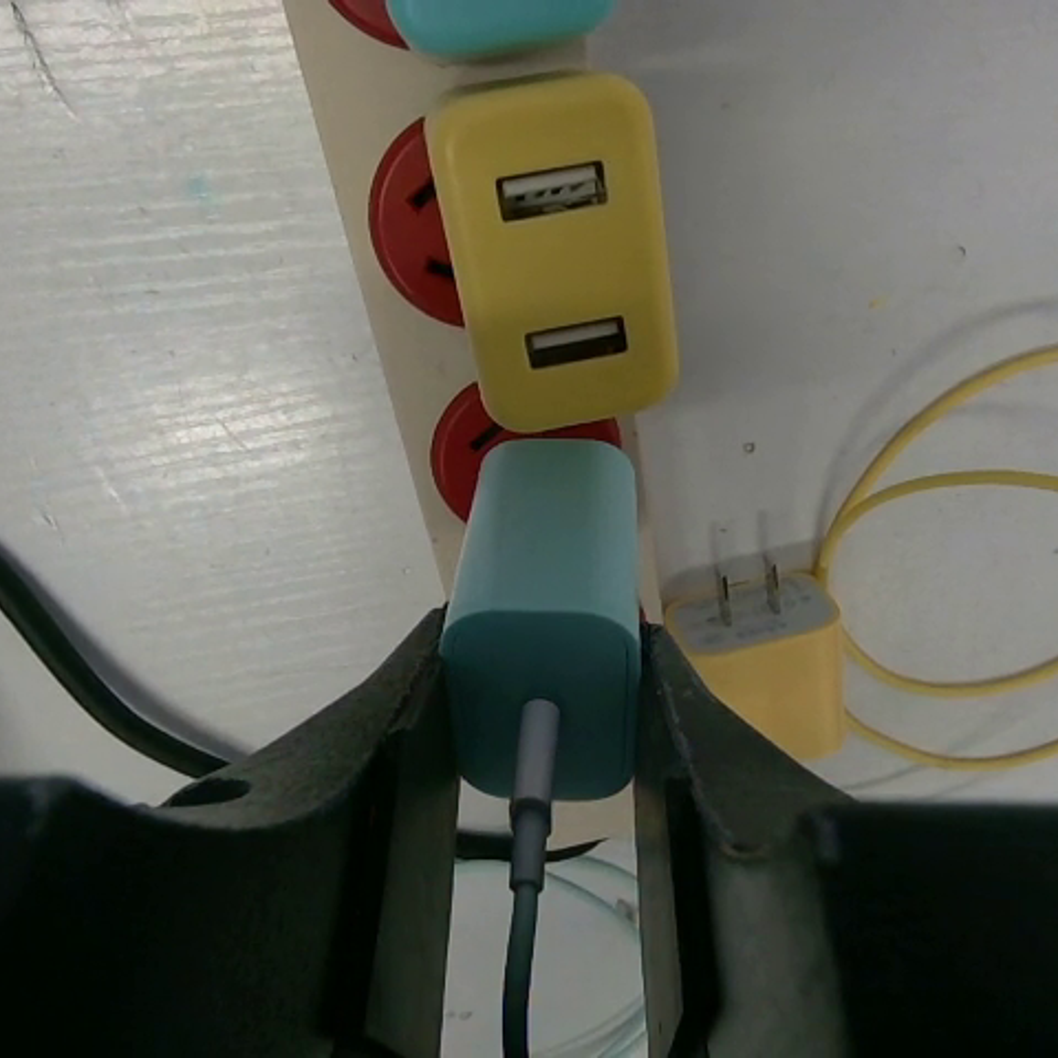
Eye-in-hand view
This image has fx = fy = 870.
> What's the real length of the yellow charger at x=543, y=164, longest dimension?
A. 2cm
B. 4cm
B
> Compute the norm of the vector from the yellow charger at x=543, y=164 to the plug at x=763, y=640.
A. 14cm
B. 23cm
A
> Is the yellow charger at x=543, y=164 more than 4.3cm in width?
A. No
B. Yes
A
> Along the viewing direction, how far away is the yellow charger at x=543, y=164?
A. 6cm
B. 9cm
B
